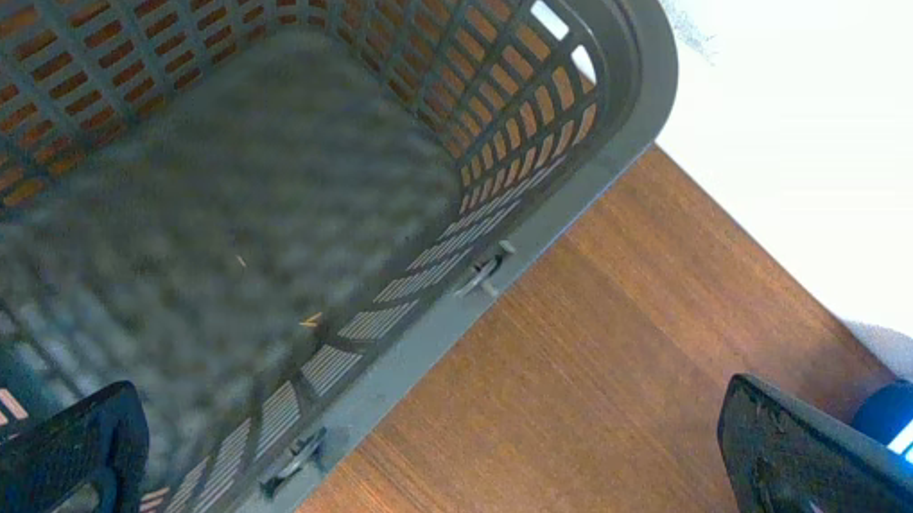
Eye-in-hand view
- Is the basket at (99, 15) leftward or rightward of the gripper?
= left
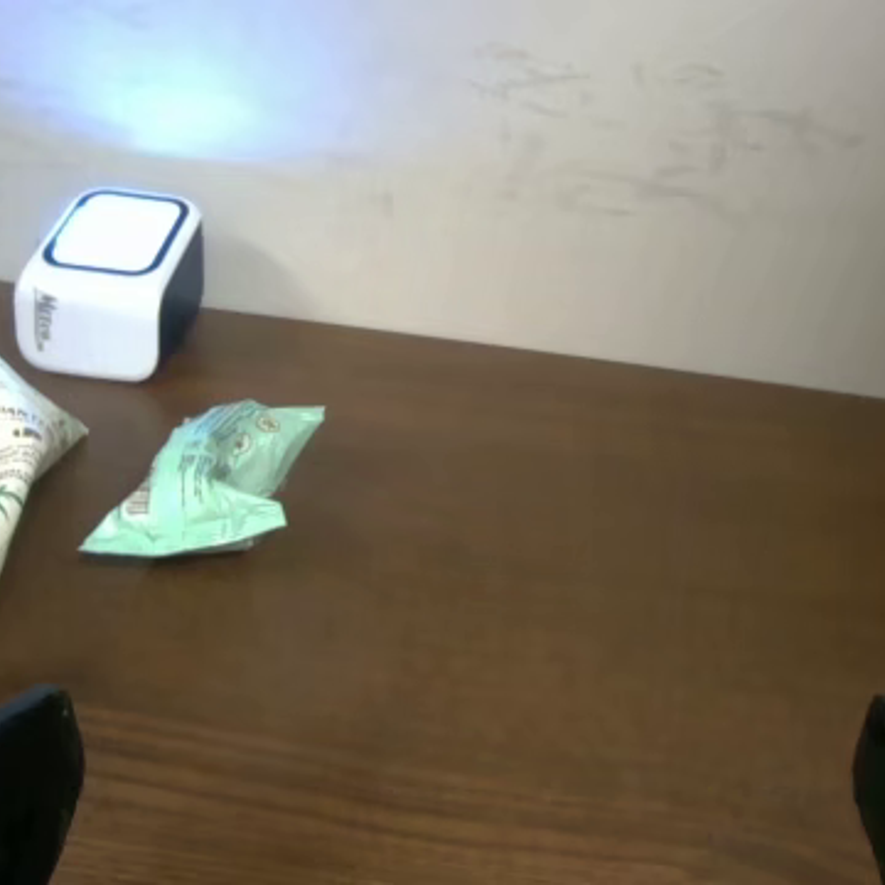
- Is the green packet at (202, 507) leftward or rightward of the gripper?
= left
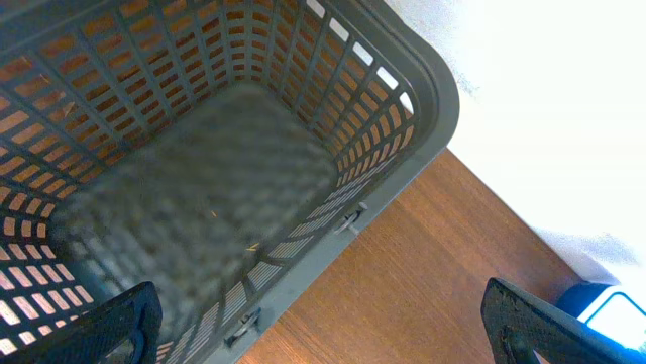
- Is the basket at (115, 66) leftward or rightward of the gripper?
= left
